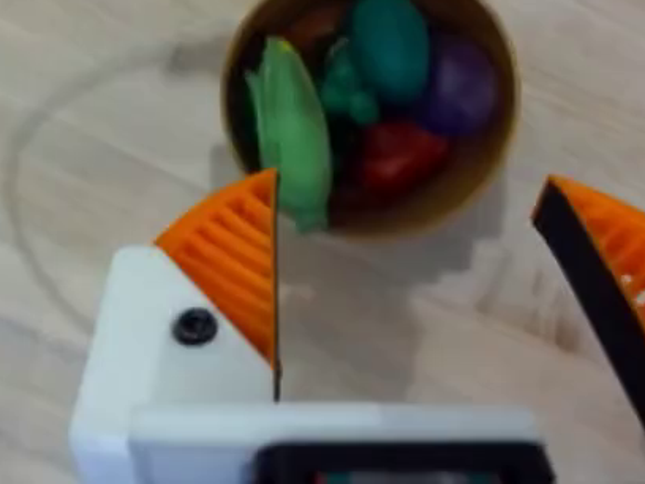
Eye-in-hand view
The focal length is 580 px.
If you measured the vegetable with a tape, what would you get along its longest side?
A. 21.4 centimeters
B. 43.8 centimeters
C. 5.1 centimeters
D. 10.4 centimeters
D
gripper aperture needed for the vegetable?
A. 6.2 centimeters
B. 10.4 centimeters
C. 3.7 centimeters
C
